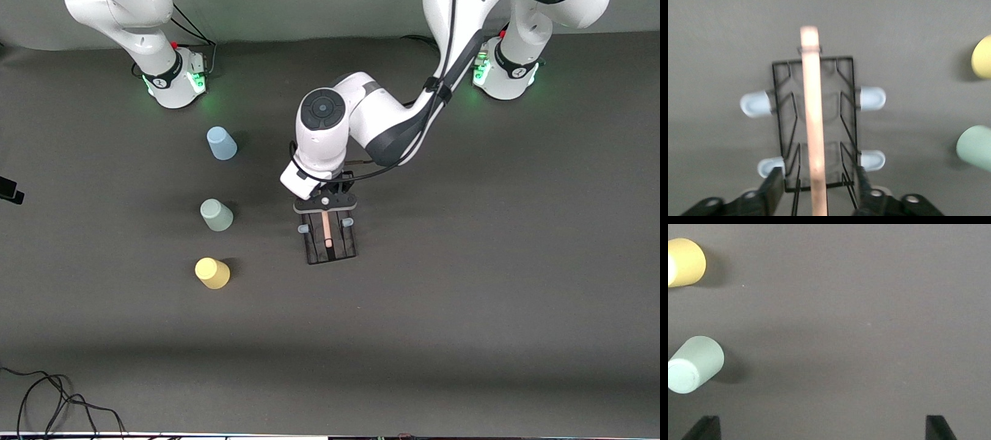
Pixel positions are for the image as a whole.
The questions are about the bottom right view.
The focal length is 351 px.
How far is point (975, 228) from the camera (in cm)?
55.2
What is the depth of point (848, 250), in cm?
56.0
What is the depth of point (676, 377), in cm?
51.0
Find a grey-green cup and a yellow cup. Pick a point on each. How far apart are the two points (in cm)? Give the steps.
Grey-green cup: pixel (691, 364), depth ≈ 51.6 cm
Yellow cup: pixel (669, 263), depth ≈ 48.2 cm
Gap in the image plane ≈ 14.7 cm
Depth gap = 51.6 - 48.2 = 3.4 cm
Straight-line distance = √(gap in the image plane² + depth gap²) = √(14.7² + 3.4²) = 15.1 cm
